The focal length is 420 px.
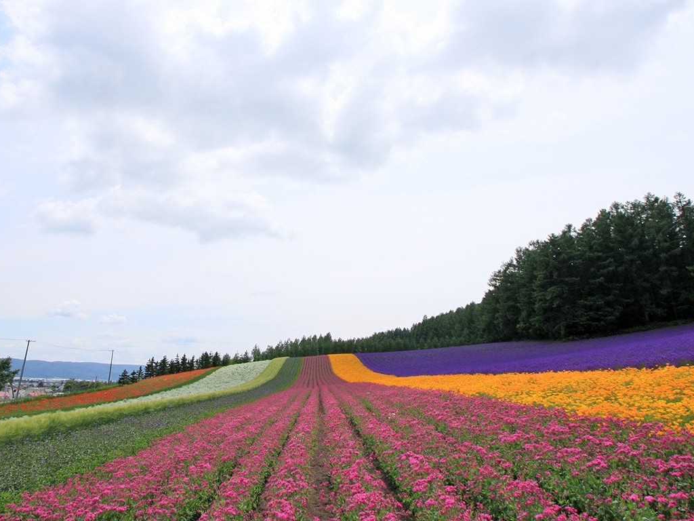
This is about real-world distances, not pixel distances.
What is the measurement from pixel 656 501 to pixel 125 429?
16.1m

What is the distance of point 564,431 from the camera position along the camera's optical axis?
902cm

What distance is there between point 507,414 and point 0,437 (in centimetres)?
1564

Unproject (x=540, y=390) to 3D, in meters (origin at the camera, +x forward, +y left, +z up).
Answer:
(16.31, -6.97, -4.76)

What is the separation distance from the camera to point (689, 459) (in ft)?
20.8

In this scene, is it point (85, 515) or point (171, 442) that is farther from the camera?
point (171, 442)

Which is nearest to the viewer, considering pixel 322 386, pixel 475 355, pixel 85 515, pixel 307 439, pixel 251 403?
pixel 85 515

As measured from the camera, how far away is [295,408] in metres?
20.7

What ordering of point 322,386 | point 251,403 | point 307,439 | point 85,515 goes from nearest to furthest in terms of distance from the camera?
point 85,515, point 307,439, point 251,403, point 322,386

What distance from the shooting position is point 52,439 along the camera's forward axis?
44.7ft

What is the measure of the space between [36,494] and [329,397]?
64.7 feet

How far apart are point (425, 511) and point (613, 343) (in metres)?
36.8

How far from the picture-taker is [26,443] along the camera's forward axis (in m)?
12.9

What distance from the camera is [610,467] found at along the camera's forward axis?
685 centimetres

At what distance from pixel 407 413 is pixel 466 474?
751cm

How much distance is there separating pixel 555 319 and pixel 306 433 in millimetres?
47498

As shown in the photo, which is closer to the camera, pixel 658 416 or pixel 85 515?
pixel 85 515

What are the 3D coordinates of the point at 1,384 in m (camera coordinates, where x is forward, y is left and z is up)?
(48.04, 42.69, -15.29)

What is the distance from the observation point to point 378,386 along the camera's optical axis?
30135 millimetres

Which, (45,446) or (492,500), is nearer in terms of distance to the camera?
(492,500)

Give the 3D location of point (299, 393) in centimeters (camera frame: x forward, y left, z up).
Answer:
(3124, 364, -991)

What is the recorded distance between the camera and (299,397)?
90.6 feet

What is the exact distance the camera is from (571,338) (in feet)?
164
